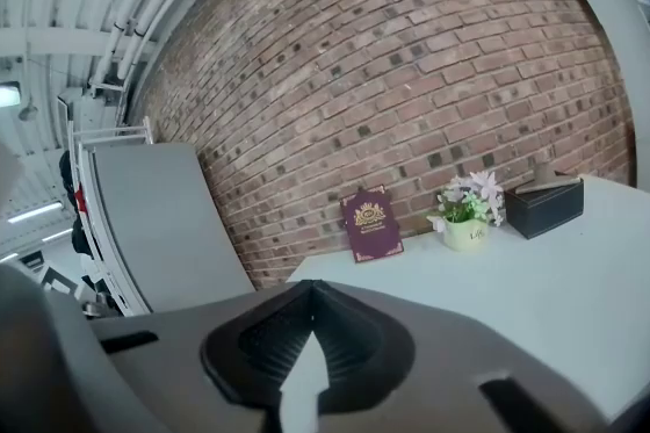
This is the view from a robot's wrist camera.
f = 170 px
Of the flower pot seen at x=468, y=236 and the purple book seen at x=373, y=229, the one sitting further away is the purple book.
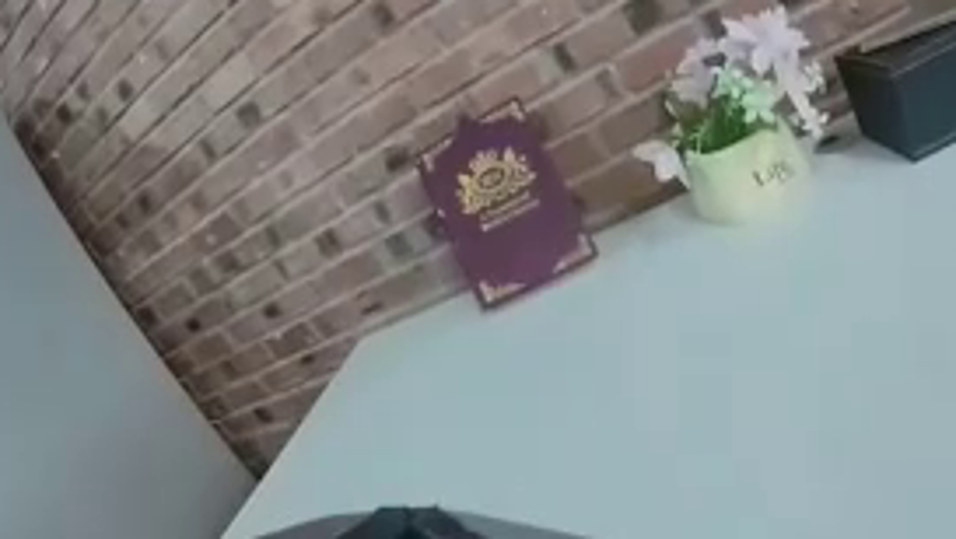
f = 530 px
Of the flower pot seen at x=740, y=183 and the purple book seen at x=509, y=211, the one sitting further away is the purple book.
